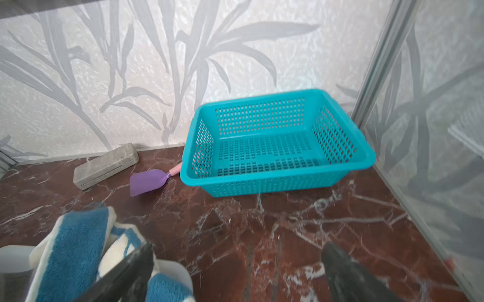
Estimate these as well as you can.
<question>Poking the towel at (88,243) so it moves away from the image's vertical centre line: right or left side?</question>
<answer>right</answer>
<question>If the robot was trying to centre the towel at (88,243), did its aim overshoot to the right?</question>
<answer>yes</answer>
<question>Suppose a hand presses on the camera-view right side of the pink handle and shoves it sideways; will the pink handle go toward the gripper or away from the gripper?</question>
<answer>away from the gripper</answer>
